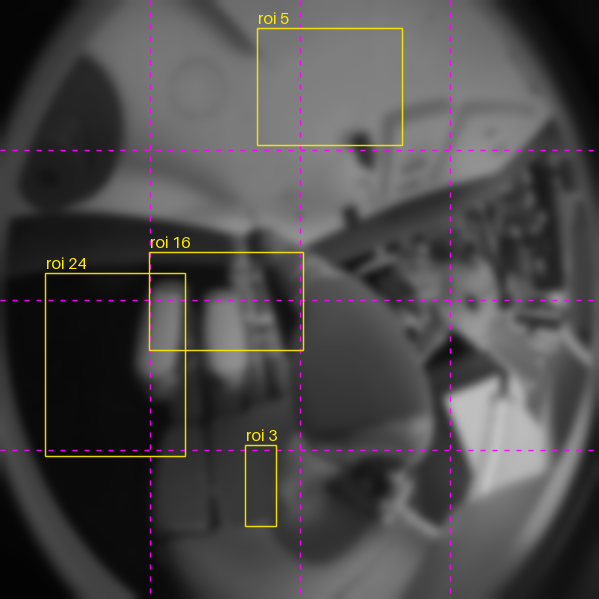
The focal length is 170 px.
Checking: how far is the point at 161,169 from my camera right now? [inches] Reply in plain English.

Estimated at 2.5 inches.

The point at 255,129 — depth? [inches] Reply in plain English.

Estimated at 2.7 inches.

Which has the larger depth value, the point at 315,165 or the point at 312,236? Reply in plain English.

That's the point at 312,236.

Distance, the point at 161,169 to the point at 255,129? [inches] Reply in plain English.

The distance is about 2.1 inches.

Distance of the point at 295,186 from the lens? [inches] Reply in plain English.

5.0 inches or so.

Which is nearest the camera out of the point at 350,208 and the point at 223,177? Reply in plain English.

The closer one is the point at 223,177.

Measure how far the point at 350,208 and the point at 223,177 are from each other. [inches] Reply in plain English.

The distance is about 5.8 inches.

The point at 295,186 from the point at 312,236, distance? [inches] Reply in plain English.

That's roughly 5.1 inches.

